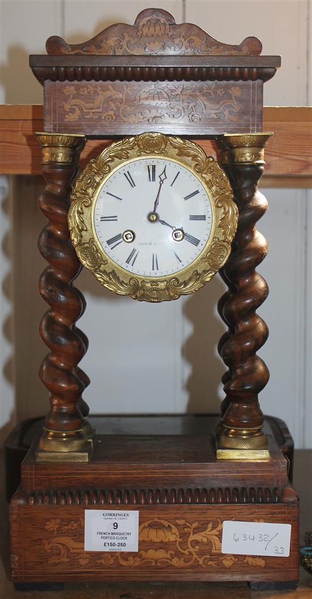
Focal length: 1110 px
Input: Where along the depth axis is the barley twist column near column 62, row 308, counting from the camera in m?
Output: 0.939 meters.
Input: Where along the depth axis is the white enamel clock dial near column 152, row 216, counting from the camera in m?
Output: 0.923 meters.
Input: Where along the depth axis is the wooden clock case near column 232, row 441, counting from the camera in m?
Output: 0.946 meters.
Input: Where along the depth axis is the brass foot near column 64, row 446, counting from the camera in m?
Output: 0.944 meters.
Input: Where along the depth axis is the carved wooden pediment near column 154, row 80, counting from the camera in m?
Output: 0.923 meters.
